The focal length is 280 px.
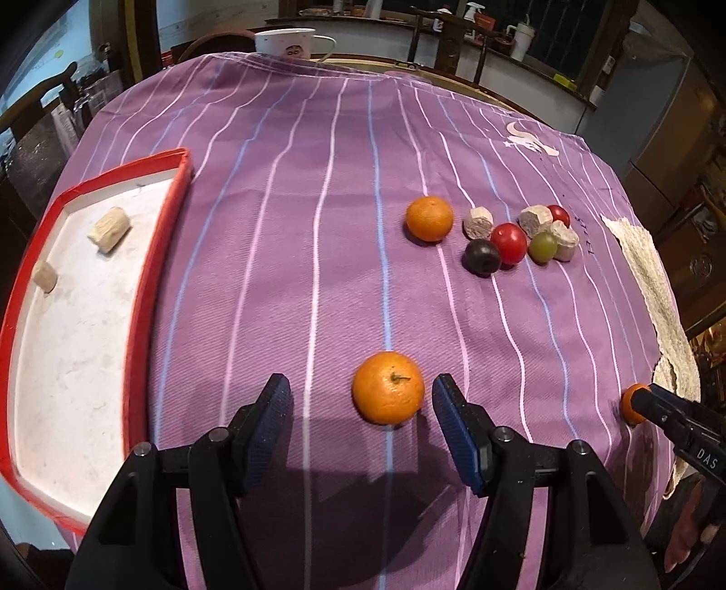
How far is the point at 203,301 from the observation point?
0.496ft

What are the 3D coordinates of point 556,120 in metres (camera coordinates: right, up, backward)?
(1.195, 1.129, -1.098)

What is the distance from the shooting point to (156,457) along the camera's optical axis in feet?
0.197

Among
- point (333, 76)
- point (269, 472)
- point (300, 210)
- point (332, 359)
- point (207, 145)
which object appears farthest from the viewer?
point (333, 76)

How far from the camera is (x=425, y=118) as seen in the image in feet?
1.014

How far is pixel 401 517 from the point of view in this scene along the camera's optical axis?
110 mm

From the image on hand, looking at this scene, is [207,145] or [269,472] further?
[207,145]

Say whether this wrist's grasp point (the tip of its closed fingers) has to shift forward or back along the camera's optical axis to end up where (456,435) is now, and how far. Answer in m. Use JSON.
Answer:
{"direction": "back", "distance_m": 0.045}

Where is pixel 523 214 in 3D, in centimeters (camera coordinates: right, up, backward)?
(15.0, 8.4, -21.6)

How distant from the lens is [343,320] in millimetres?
158

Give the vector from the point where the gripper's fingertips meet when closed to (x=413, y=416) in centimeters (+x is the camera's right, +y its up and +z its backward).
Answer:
(2.7, -2.3, -0.5)

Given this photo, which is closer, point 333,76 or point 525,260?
point 525,260

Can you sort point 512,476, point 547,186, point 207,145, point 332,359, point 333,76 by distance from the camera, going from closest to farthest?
point 512,476
point 332,359
point 207,145
point 547,186
point 333,76

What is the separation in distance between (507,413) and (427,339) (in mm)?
67

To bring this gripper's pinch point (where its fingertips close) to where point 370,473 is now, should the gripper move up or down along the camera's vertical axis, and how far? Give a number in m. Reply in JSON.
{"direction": "down", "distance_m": 0.048}

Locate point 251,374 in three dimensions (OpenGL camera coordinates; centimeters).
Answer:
(-5.8, -3.6, -13.6)

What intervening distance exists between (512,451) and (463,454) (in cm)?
1.7

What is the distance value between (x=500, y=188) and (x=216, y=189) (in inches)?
10.84

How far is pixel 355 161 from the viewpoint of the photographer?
0.753 feet

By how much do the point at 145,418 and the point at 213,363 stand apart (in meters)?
0.055

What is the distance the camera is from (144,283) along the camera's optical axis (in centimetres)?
12.5

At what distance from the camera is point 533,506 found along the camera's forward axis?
0.111 metres

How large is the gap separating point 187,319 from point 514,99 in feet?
5.883

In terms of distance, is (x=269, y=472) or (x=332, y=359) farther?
(x=332, y=359)

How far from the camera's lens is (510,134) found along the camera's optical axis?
13.94 inches

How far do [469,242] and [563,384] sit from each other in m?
0.129

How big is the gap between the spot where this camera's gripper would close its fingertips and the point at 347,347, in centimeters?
2.5
